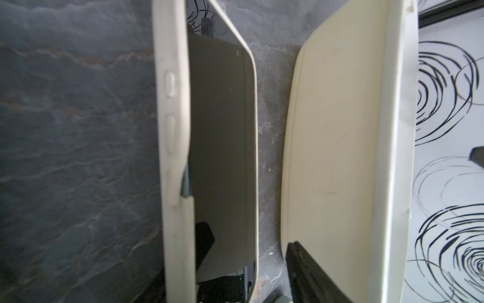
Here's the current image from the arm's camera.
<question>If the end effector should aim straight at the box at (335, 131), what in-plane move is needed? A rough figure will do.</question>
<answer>Right 60 mm, up 51 mm.</answer>
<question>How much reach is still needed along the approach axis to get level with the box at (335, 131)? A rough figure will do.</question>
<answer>39 mm.</answer>
